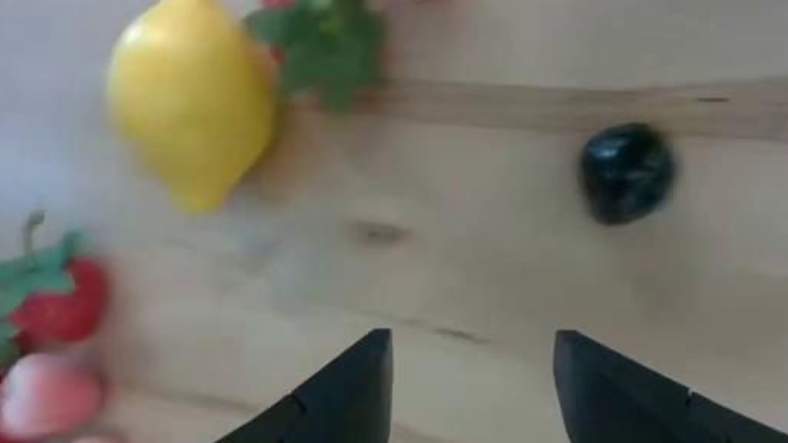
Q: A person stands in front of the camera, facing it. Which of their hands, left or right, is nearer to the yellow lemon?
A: right
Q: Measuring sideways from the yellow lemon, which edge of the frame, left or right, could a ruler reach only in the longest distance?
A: right
